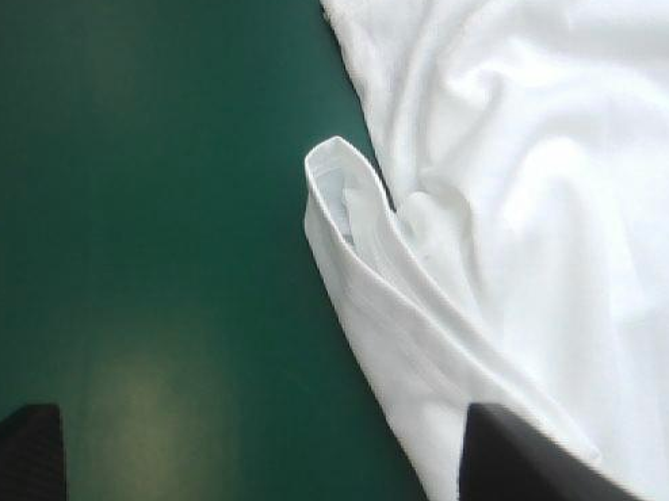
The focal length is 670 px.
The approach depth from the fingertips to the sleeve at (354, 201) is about twenty centimetres.
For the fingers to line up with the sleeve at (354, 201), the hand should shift four centimetres to the right.
